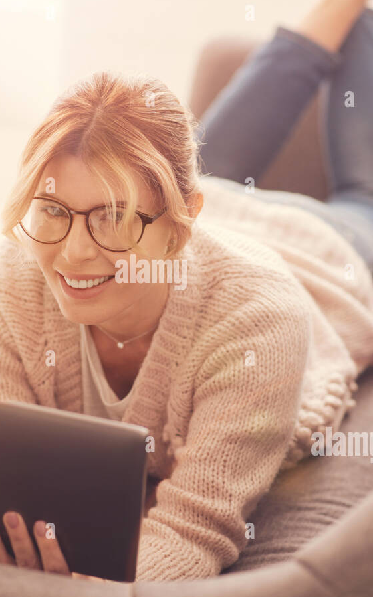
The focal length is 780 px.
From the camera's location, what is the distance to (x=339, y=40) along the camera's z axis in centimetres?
179

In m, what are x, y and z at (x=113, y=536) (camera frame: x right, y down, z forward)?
(-0.07, 0.23, 0.74)

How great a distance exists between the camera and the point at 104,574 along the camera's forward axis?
0.76m

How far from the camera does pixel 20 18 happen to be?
10.5ft

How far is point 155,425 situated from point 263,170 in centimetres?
91

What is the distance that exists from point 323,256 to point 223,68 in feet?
3.17

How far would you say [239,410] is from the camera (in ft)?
3.15

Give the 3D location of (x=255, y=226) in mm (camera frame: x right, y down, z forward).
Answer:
(129, -134, 1457)

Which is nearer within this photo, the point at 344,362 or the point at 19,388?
the point at 19,388

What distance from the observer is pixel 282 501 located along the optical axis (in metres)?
1.07

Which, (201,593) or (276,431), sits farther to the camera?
(276,431)

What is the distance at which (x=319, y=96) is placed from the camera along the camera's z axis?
2.25m

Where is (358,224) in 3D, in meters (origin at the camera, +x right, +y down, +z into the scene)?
(0.36, -0.16, 1.66)

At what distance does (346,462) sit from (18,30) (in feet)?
8.69

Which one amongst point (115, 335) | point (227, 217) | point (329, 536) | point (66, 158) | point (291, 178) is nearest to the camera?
point (329, 536)

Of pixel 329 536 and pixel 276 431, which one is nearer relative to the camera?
pixel 329 536

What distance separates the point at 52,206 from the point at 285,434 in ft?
1.39

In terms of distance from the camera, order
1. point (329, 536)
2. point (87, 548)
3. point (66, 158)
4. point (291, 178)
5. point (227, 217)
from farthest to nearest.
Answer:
point (291, 178), point (227, 217), point (66, 158), point (87, 548), point (329, 536)

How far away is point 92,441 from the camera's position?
703mm

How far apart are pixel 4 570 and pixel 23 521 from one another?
9cm

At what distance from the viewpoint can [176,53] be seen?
3.11 m

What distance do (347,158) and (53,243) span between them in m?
1.08

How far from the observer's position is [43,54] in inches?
131
